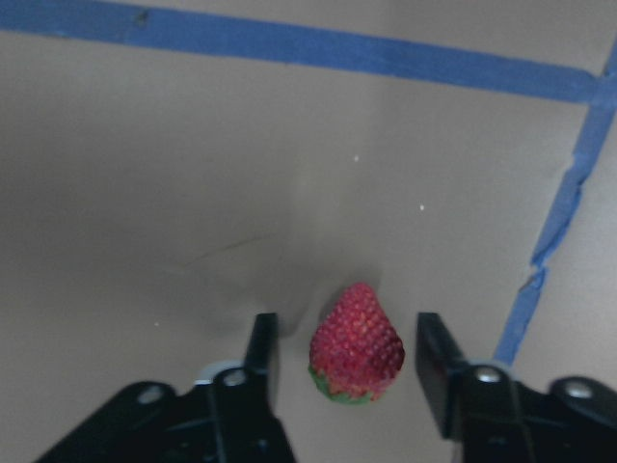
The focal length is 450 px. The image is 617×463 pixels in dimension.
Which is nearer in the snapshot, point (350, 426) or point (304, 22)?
point (304, 22)

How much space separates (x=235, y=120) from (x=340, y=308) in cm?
6.8

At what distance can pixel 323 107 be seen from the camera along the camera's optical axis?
0.13 m

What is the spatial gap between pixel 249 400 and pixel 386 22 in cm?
10.3

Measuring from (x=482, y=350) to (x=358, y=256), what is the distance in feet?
0.23

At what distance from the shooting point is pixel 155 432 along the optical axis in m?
0.10

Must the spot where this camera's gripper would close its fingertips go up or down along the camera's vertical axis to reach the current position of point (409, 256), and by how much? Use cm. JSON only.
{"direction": "up", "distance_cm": 3.0}

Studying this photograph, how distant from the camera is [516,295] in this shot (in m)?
0.17

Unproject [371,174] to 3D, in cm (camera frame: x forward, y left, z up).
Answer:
(14.1, -1.7, 1.7)

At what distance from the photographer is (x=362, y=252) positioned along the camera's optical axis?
153 mm

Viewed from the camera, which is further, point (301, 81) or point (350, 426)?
point (350, 426)

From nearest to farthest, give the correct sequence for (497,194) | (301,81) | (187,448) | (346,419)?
1. (187,448)
2. (301,81)
3. (497,194)
4. (346,419)

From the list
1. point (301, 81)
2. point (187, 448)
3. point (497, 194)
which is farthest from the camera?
point (497, 194)

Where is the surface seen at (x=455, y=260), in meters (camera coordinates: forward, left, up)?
(0.159, -0.049, -0.011)

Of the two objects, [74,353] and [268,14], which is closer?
[268,14]

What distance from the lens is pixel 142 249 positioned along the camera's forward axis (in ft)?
0.47

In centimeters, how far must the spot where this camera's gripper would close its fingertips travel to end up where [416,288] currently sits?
3.0

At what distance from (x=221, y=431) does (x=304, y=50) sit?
9.6 cm

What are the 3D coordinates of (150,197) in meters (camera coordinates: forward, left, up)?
(0.135, 0.050, 0.010)

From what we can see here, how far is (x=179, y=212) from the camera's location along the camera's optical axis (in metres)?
0.14

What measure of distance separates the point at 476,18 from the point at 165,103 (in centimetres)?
8.9

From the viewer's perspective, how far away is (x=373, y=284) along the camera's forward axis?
0.16 meters

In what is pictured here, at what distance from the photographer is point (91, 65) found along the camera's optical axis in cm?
11.8

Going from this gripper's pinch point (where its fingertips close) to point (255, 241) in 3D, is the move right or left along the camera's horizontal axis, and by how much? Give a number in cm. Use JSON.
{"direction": "left", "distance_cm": 3.1}

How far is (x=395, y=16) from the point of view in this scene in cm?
12.2

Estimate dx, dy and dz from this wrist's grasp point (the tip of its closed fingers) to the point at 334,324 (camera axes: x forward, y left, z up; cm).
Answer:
(-1.2, 0.6, 0.8)
